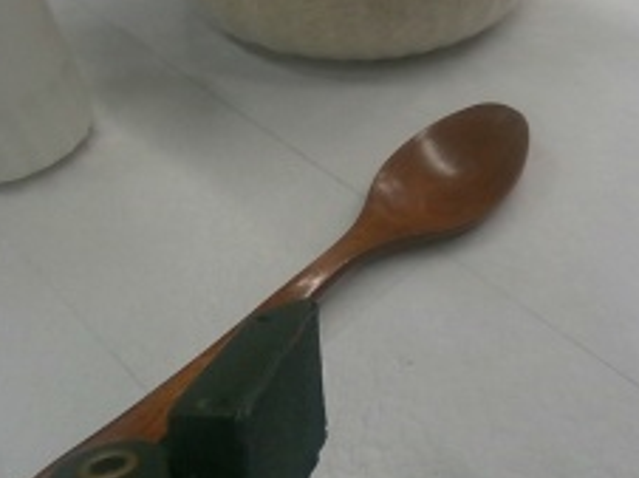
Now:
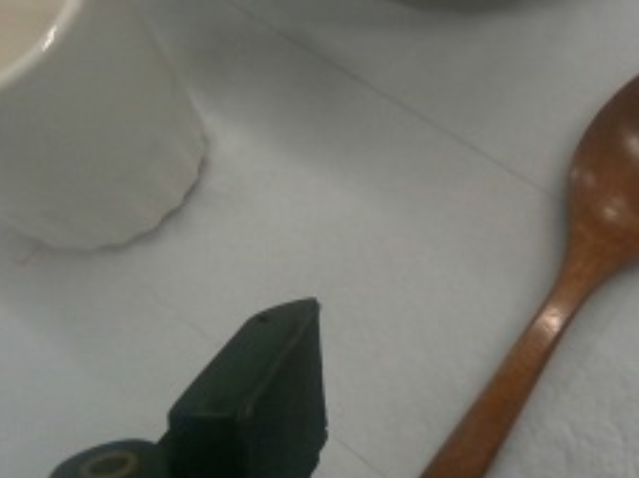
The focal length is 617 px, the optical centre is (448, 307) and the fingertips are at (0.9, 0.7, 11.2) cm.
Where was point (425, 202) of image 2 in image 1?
[258, 192]
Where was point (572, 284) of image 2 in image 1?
[349, 247]
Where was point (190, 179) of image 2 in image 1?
[65, 150]
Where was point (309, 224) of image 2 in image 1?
[156, 197]
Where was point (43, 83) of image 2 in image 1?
out of view
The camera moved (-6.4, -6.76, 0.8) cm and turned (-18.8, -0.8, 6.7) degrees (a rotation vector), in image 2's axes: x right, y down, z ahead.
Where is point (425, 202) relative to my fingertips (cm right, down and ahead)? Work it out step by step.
Same point in image 1: (258, 192)
Lens distortion: small
Without the rotation = (258, 192) rotated by (18.8, 0.8, -6.7) degrees = (219, -11)
Disparity in y = -11 − 202 = -213 px
Pixels from centre = -11 − 307 = -318 px
Depth = (focal length × move down − pixels from centre × move ahead) / disparity = (617 × (-6.76) − (-318) × 0.8) / (-213) = (-4170.92 − (-254.4)) / (-213) = -3916.52 / (-213) = 18.4 cm
Right of the camera = (x − centre x) × depth / focal length = (425 − 448) × 18.4 / 617 = -0.7 cm
Down from the camera = (y − centre y) × depth / focal length = (202 − 307) × 18.4 / 617 = -3.1 cm
Offset = (right, down, depth) − fingertips = (-0.7, -3.1, 18.4) − (0.9, 0.7, 11.2) = (-1.6, -3.8, 7.2) cm
Between the fingers? no
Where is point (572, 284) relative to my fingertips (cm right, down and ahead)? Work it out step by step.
Same point in image 1: (349, 247)
Lens distortion: small
Without the rotation = (349, 247) rotated by (18.8, 0.8, -6.7) degrees = (330, 42)
Disparity in x = 330 − 572 = -242 px
Pixels from centre = 330 − 448 = -118 px
Depth = (focal length × move right − pixels from centre × move ahead) / disparity = (617 × (-6.4) − (-118) × 0.8) / (-242) = (-3948.8 − (-94.4)) / (-242) = -3854.4 / (-242) = 15.9 cm
Right of the camera = (x − centre x) × depth / focal length = (572 − 448) × 15.9 / 617 = 3.2 cm
Down from the camera = (y − centre y) × depth / focal length = (284 − 307) × 15.9 / 617 = -0.6 cm
Offset = (right, down, depth) − fingertips = (3.2, -0.6, 15.9) − (0.9, 0.7, 11.2) = (2.3, -1.3, 4.7) cm
Between the fingers? no
